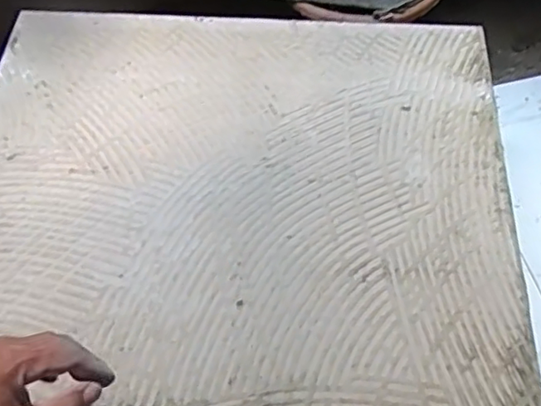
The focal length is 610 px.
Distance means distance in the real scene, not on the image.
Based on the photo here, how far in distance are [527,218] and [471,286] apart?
31.1cm

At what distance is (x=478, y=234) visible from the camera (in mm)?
643

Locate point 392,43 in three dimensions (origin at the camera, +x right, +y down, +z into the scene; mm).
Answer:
(158, -208, 778)

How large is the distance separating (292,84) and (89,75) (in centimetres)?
25.9

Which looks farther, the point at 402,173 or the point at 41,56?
the point at 41,56

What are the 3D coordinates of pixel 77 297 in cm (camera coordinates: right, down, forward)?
(-19.1, 9.2, 63.0)

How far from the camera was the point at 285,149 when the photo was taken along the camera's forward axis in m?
0.70

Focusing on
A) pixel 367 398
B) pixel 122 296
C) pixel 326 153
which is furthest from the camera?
pixel 326 153

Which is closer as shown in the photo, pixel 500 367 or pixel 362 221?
pixel 500 367

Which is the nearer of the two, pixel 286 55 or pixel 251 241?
pixel 251 241

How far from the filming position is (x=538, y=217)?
2.870ft

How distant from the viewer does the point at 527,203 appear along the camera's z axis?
88.2cm

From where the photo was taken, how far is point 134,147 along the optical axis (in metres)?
0.71

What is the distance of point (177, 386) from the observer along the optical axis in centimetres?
58.3

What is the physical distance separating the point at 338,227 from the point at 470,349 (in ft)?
0.58

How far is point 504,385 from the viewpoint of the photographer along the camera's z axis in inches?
22.49

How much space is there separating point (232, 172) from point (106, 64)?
0.774 feet

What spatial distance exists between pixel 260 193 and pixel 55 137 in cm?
25.3

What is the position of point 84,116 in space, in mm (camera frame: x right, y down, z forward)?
(-222, -105, 738)

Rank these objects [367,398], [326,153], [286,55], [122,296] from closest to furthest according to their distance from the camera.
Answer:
[367,398], [122,296], [326,153], [286,55]

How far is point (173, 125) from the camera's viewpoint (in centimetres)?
72.7

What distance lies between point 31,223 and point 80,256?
7.4 cm

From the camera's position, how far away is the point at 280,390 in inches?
22.72
